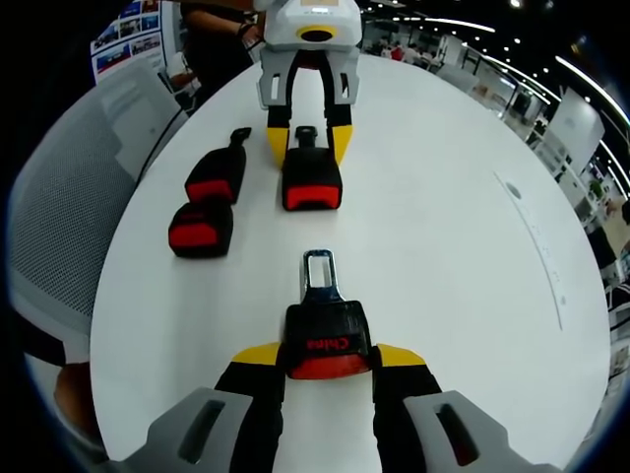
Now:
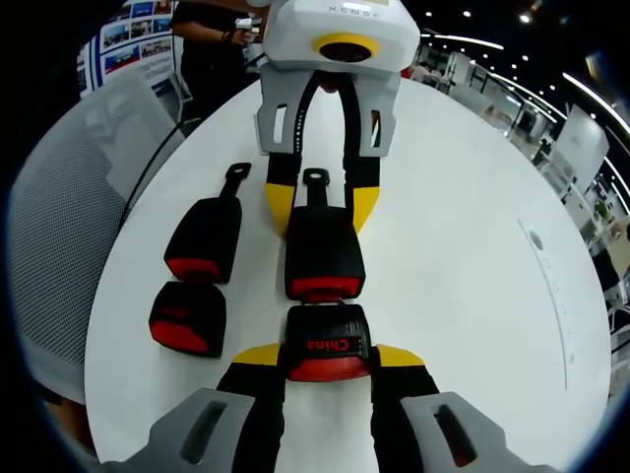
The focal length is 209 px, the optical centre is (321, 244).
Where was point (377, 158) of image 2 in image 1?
[348, 105]
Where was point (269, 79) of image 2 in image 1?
[267, 57]
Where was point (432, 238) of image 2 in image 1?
[406, 174]
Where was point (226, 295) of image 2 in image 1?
[234, 213]
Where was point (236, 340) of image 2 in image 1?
[241, 244]
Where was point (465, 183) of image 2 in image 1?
[440, 140]
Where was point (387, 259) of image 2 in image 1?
[365, 185]
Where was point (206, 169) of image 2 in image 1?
[212, 135]
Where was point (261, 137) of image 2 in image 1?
[262, 96]
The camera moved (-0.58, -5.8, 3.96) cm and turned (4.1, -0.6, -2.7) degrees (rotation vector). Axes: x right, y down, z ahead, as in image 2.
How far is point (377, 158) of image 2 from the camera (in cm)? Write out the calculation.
In image 1: (348, 105)
Lens distortion: too large to triangulate
Depth by eye ~ 14.6 cm
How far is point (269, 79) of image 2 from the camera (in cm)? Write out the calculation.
In image 1: (267, 57)
Lens distortion: too large to triangulate
Depth by eye ~ 9.8 cm
